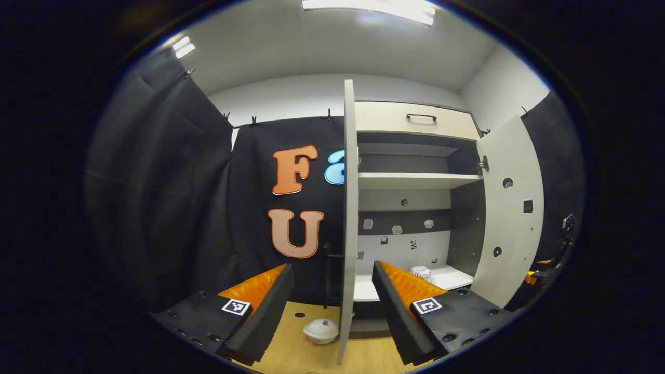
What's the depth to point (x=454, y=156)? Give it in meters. 0.628
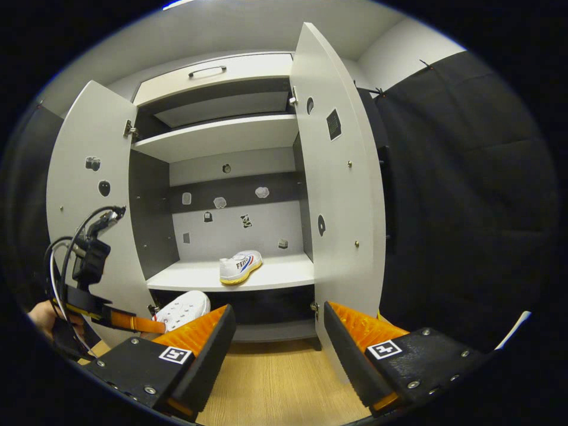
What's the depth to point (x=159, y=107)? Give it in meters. 0.429
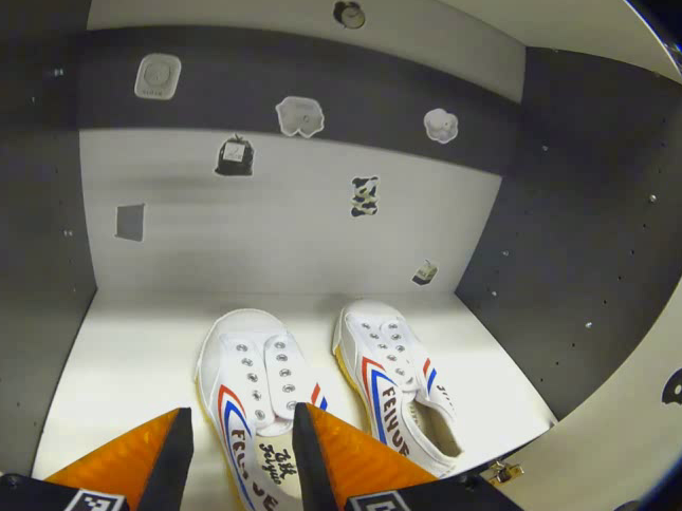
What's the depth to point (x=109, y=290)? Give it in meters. 0.325
